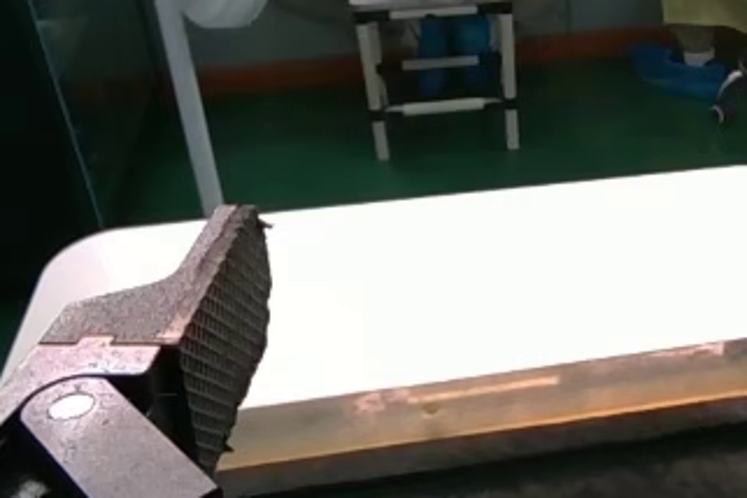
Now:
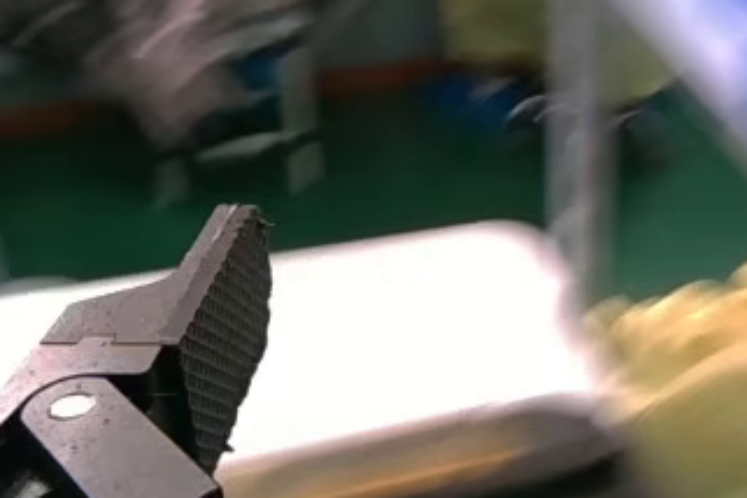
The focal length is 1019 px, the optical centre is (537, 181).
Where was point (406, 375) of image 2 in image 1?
[684, 298]
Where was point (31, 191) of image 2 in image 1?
[257, 143]
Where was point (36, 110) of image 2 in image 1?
[262, 67]
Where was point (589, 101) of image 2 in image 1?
out of view
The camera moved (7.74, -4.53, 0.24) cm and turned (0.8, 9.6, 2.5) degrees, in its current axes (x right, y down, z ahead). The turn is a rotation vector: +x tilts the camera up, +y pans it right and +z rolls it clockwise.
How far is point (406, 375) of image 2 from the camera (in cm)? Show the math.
Same point in image 1: (684, 298)
Lens distortion: small
Without the rotation = (684, 298) rotated by (-0.8, -9.6, -2.5) degrees = (518, 308)
Parallax in x = 518 - 406 = 112 px
Pixels from centre = 518 - 537 = -19 px
Depth = (focal length * move right - pixels from centre * move ahead) / parallax = (1019 * 7.74 - (-19) * 0.24) / 112 = (7887.06 - (-4.56)) / 112 = 7891.62 / 112 = 70.5 cm
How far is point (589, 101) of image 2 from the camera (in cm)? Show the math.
Same point in image 1: out of view, so can't triangulate
Estimated depth: about 71.6 cm
